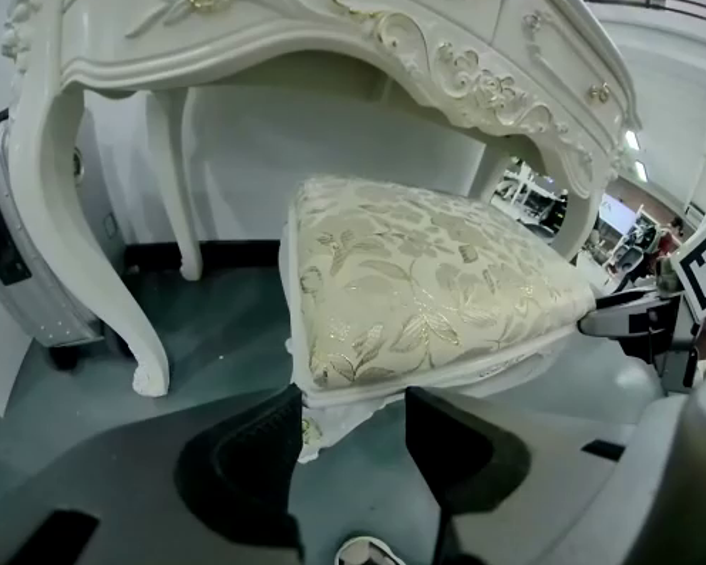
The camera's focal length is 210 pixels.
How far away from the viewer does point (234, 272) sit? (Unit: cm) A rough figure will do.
67
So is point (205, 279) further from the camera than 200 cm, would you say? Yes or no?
no
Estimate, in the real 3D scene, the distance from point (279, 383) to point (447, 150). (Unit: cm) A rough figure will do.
82
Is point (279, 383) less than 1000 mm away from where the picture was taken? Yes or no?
yes
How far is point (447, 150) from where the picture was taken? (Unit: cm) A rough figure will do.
59
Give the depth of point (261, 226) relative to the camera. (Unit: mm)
635
